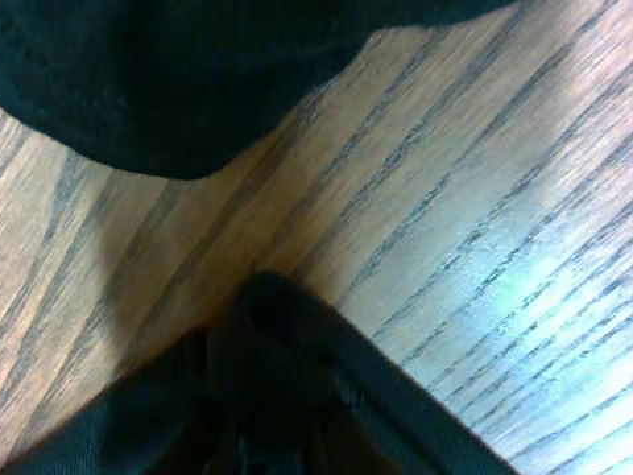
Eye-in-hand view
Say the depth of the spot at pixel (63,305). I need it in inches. 3.6 in
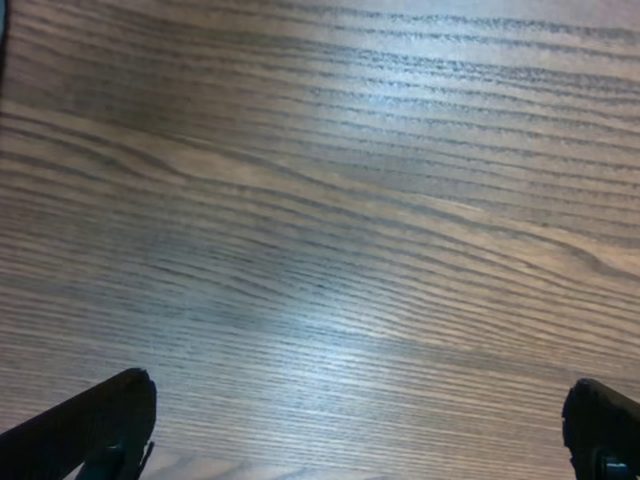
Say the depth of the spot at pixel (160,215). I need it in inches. 7.3 in
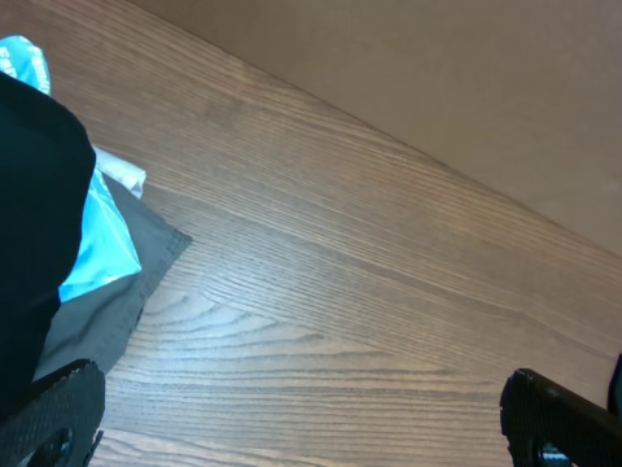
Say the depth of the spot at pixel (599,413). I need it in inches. 2.8 in
